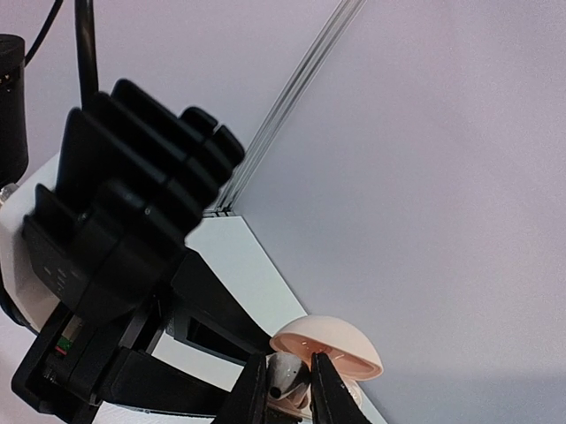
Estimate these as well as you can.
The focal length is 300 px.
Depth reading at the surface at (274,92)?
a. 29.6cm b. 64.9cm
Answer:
b. 64.9cm
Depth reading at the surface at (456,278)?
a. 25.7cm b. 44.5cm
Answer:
b. 44.5cm
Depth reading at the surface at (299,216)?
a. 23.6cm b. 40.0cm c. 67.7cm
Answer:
c. 67.7cm
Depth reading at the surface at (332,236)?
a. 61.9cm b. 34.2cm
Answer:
a. 61.9cm
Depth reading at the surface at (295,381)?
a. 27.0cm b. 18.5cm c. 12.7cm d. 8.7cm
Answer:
d. 8.7cm
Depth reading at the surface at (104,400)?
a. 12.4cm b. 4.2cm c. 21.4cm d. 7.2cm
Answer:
d. 7.2cm
